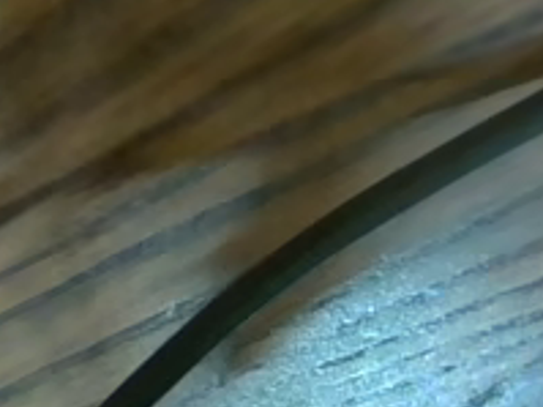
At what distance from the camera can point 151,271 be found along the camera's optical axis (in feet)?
0.359

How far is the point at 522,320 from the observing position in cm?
11.4

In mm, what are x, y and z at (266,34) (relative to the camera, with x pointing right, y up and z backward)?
(-1, 18, -99)

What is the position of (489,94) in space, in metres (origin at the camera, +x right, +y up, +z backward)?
(0.022, 0.012, -0.103)

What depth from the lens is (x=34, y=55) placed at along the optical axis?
0.098m

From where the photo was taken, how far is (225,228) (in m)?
0.108

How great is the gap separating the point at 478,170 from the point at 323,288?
0.022m

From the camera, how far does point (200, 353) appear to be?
0.114 meters

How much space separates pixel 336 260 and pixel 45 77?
0.133 ft

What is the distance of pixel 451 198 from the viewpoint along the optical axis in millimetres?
108

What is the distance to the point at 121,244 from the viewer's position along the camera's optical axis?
4.24 inches

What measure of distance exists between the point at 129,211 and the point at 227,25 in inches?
0.98

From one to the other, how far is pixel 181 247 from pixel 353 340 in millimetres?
24

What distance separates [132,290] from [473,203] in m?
0.041

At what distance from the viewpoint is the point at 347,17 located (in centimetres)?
9.9

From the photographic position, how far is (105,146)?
10.3 cm

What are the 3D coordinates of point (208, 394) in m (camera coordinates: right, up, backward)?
(-0.008, -0.025, -0.117)

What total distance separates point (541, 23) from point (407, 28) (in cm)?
1.3
